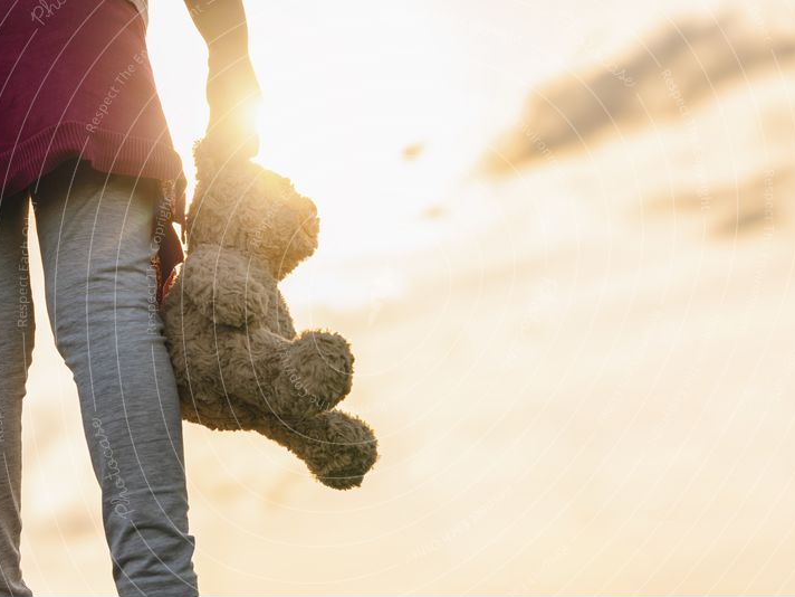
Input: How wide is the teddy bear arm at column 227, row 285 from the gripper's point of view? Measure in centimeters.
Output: Maybe 6.2 centimeters.
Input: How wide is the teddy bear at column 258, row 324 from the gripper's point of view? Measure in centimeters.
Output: Maybe 14.6 centimeters.
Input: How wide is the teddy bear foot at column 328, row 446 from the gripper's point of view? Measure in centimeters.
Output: Maybe 6.2 centimeters.
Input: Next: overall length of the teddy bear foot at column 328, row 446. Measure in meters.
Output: That's around 0.104 meters.
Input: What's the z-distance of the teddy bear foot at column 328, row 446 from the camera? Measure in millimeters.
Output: It's about 1178 millimeters away.
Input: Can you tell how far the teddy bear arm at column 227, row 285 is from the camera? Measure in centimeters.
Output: Depth: 116.7 centimeters.
